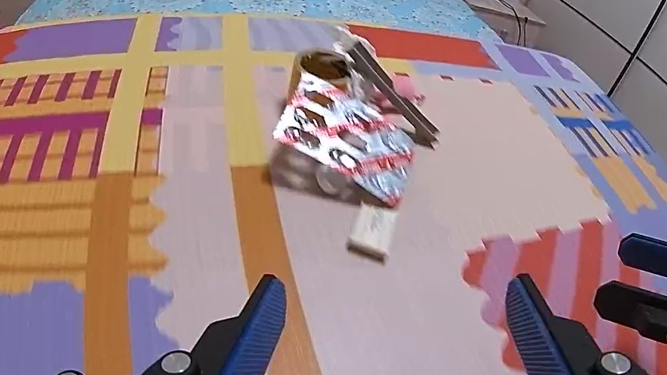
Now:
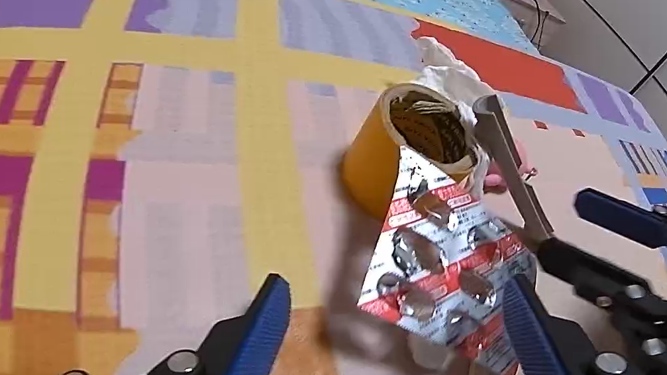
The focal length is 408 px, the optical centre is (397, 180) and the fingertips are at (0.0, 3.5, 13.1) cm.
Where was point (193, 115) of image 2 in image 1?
[198, 86]
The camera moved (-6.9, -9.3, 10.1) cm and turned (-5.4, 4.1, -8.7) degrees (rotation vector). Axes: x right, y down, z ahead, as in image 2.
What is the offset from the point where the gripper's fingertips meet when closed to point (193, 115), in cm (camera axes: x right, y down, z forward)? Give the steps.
Match in image 1: (198, 86)
Lens distortion: too large to triangulate
Estimated depth ≈ 15.7 cm
Right of the camera ≈ -8.7 cm
Down from the camera ≈ -2.8 cm
From the fingertips = (right, down, depth) - fingertips = (-8.7, -2.8, 15.7) - (0.0, 3.5, 13.1) = (-8.7, -6.3, 2.6) cm
Between the fingers? no
